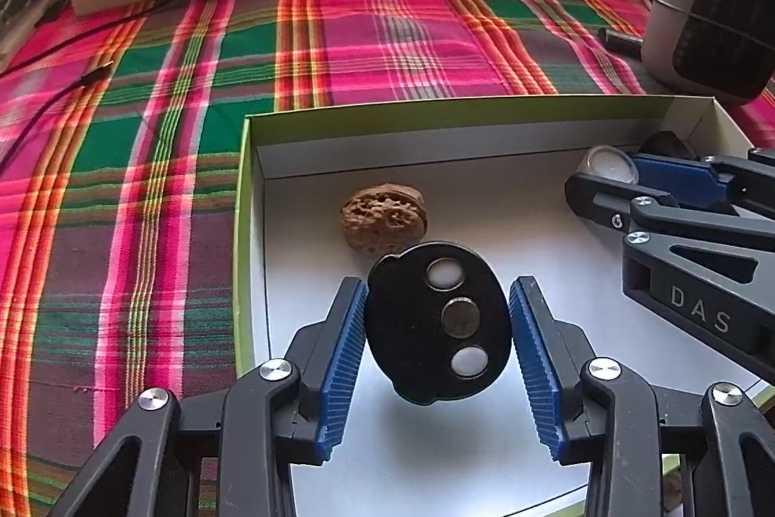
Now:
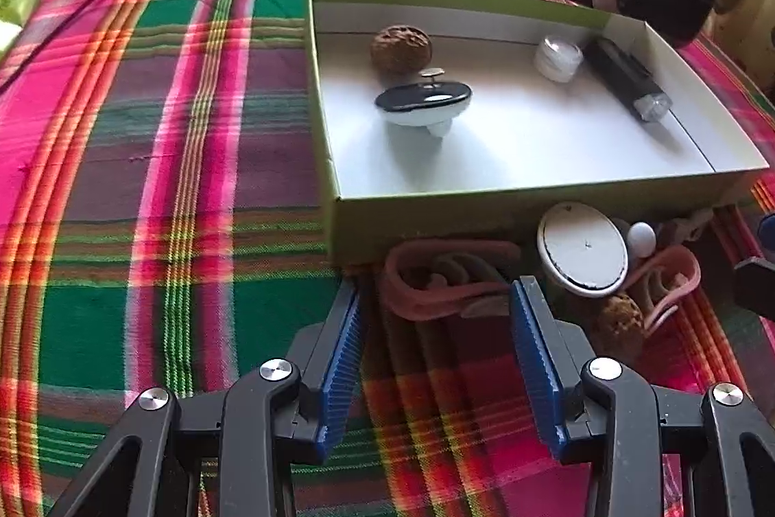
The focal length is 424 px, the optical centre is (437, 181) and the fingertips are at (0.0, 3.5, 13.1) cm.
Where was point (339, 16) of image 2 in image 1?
[300, 157]
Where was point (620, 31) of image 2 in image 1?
[681, 116]
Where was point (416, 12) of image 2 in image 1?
[406, 139]
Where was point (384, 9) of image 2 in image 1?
[361, 141]
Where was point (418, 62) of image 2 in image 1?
[407, 237]
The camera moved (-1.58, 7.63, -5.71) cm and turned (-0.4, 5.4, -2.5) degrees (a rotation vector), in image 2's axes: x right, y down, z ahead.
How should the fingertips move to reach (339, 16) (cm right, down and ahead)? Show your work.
Match in image 1: (300, 157)
Lens distortion: too large to triangulate
Estimated depth: about 21.3 cm
Right of the camera: about -5.3 cm
Down from the camera: about -8.9 cm
From the fingertips = (right, down, depth) - fingertips = (-5.3, -8.9, 21.3) - (0.0, 3.5, 13.1) = (-5.3, -12.4, 8.2) cm
Would closing now pinch that exact spot? no
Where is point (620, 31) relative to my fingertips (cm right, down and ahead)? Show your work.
Match in image 1: (681, 116)
Lens distortion: too large to triangulate
Estimated depth: about 27.4 cm
Right of the camera: about 13.3 cm
Down from the camera: about -10.9 cm
From the fingertips = (right, down, depth) - fingertips = (13.3, -10.9, 27.4) - (0.0, 3.5, 13.1) = (13.3, -14.4, 14.3) cm
Would closing now pinch that exact spot? no
